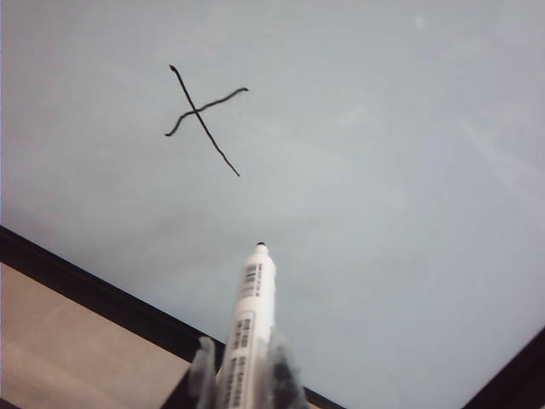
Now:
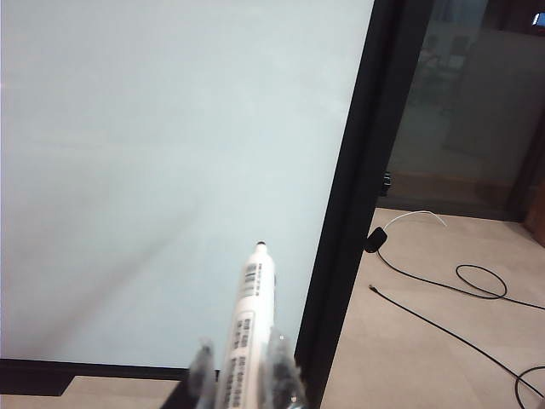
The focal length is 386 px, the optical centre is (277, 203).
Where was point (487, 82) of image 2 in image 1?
out of view
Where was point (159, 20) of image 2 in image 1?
[473, 83]
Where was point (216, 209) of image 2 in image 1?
[434, 272]
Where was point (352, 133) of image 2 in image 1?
out of view
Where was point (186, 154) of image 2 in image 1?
[432, 213]
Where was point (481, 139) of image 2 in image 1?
out of view
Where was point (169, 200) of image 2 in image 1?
[391, 248]
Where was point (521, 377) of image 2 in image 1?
out of view
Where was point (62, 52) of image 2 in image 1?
[363, 88]
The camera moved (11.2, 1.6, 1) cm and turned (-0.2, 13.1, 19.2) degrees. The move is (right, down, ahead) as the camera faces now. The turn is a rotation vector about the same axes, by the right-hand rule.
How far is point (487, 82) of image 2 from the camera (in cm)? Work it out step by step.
Same point in image 1: out of view, so can't triangulate
Depth ≈ 229.2 cm
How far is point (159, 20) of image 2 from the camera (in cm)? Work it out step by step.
Same point in image 1: (473, 83)
Lens distortion: small
Corrected for the turn = (473, 83) rotated by (0.2, -13.1, -19.2) degrees = (328, 50)
Parallax in x = 328 − 159 = 169 px
Pixels from centre = 328 − 277 = 51 px
Depth = (focal length × move right − pixels from centre × move ahead) / parallax = (386 × 11.2 − 51 × 1) / 169 = (4323.2 − 51) / 169 = 4272.2 / 169 = 25.3 cm
